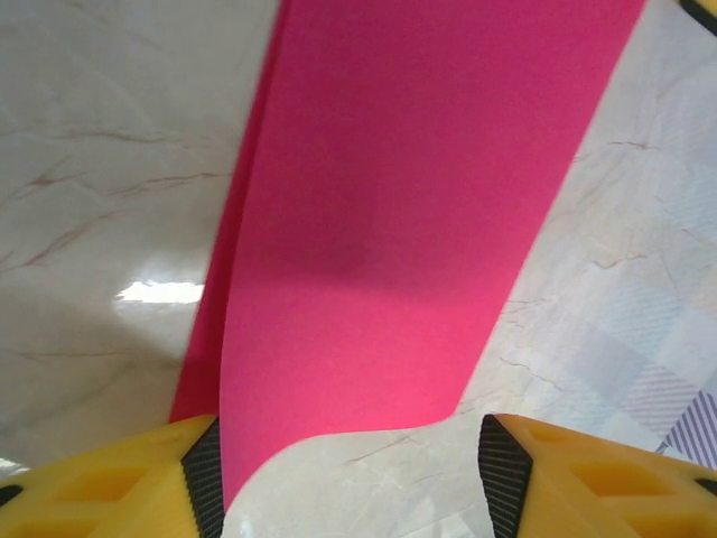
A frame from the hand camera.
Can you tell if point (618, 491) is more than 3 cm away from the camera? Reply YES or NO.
YES.
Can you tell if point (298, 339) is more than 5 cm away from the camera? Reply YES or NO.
YES.
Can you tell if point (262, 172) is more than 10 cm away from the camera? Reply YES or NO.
NO.
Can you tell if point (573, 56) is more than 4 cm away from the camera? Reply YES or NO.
YES.
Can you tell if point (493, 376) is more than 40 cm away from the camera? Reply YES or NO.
NO.
